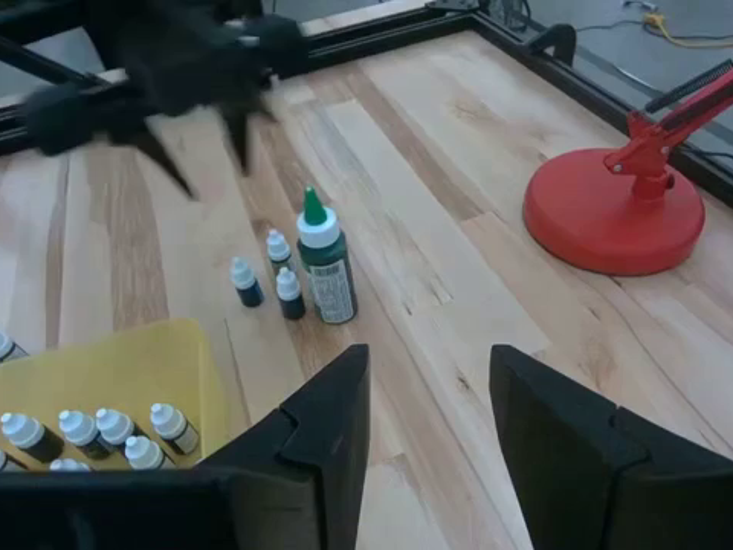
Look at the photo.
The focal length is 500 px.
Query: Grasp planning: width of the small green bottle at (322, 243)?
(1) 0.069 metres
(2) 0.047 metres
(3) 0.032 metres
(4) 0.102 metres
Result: 3
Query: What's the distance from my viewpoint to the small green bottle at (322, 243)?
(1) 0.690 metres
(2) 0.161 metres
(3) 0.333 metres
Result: 3
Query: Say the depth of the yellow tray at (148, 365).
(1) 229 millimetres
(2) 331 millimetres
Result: 2
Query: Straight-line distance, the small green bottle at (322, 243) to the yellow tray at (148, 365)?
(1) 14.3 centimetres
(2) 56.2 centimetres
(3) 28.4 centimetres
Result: 1
